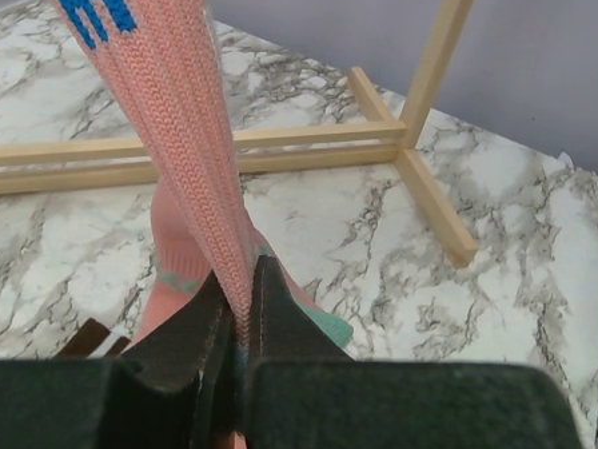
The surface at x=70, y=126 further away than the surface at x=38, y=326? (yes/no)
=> yes
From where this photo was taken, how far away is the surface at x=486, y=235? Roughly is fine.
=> approximately 46 cm
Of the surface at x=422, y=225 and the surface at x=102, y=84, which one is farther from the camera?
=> the surface at x=102, y=84
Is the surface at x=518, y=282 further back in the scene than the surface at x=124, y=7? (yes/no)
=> yes
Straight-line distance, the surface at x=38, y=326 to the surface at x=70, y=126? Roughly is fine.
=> approximately 22 cm
